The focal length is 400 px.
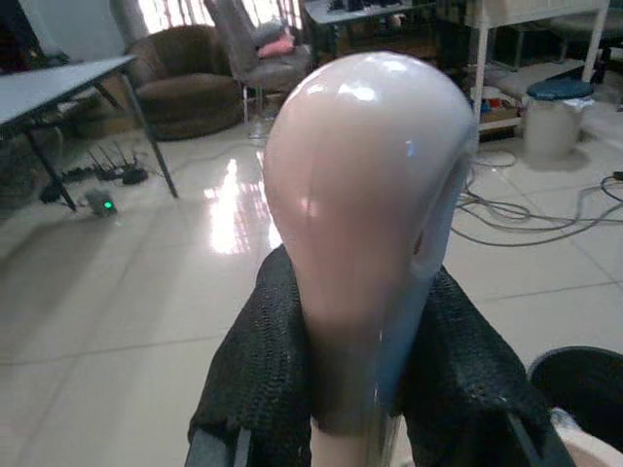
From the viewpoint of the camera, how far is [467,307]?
6.9cm

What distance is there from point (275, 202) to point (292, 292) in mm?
17

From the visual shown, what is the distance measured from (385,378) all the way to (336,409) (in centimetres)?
1.2

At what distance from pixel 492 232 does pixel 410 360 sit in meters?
1.315

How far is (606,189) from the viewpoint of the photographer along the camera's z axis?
4.403 ft

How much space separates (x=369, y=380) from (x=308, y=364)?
0.035 ft

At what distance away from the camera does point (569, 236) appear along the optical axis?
1.187m

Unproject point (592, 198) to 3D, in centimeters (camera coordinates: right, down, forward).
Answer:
(93.0, -11.7, 131.9)

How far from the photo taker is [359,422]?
75mm

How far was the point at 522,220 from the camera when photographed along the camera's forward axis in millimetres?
1285

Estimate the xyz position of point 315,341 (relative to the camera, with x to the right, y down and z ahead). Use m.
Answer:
(0.000, 0.017, 0.064)

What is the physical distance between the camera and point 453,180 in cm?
6.2

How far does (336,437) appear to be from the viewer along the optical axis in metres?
0.080

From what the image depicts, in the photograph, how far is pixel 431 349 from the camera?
6.6cm

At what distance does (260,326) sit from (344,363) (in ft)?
0.048

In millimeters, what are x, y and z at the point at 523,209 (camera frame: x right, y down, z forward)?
(704, -82, 1333)

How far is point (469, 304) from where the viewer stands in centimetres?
7.2

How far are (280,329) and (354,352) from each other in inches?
0.48
